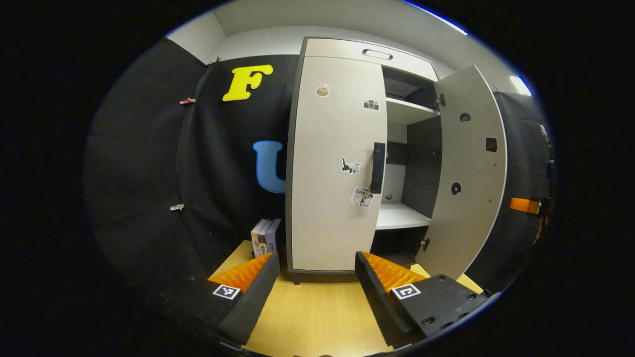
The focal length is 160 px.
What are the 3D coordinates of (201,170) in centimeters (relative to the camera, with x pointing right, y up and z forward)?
(-67.5, 6.9, 75.3)

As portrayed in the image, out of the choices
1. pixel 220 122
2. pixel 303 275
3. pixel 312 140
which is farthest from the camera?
pixel 220 122

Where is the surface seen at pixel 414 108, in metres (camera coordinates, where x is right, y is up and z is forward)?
(0.359, 0.305, 0.446)

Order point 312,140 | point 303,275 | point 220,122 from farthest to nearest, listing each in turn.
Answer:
point 220,122 > point 303,275 > point 312,140

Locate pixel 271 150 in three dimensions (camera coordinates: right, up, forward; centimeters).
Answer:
(-23.5, 17.8, 78.8)

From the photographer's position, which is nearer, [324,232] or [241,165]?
[324,232]

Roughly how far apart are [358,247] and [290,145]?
0.410 m

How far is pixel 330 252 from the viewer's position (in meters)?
0.466

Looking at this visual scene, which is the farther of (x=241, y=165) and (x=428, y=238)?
(x=241, y=165)

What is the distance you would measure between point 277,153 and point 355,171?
500 mm

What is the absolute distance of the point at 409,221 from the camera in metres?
0.491

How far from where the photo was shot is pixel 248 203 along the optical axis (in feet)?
2.720

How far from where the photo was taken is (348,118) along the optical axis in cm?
39.7

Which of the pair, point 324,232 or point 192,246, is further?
point 192,246

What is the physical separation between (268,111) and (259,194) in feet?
1.682

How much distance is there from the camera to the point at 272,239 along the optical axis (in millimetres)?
557

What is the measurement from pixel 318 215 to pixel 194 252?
3.172ft

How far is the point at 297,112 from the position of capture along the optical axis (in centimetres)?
39.4

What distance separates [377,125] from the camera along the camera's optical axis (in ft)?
1.303

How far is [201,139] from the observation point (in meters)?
0.710

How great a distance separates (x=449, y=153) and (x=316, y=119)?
1.497 feet

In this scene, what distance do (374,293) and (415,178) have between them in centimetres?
69.2

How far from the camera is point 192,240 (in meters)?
0.726
